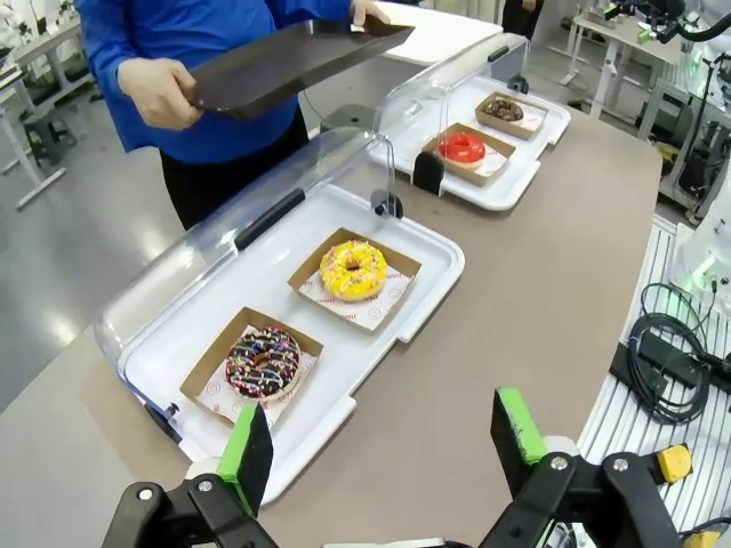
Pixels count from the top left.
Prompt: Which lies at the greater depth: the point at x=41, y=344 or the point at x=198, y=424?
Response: point at x=41, y=344

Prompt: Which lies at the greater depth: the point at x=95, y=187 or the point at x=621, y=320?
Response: point at x=95, y=187

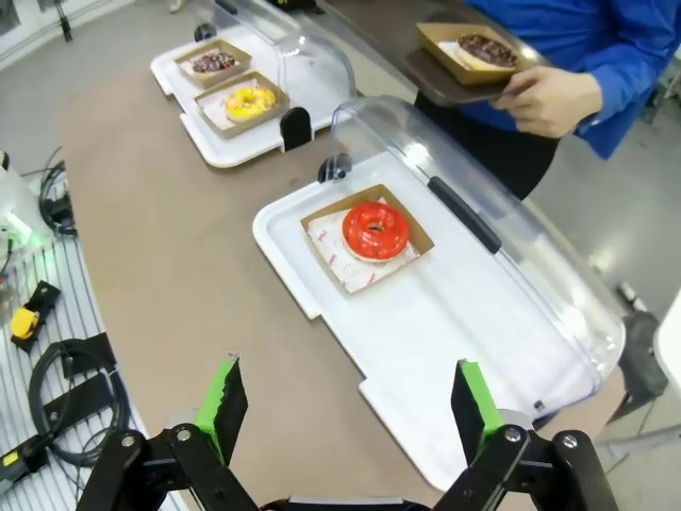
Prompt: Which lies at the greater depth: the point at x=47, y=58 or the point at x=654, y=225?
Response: point at x=47, y=58

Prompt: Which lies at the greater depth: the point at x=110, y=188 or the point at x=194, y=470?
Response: point at x=110, y=188

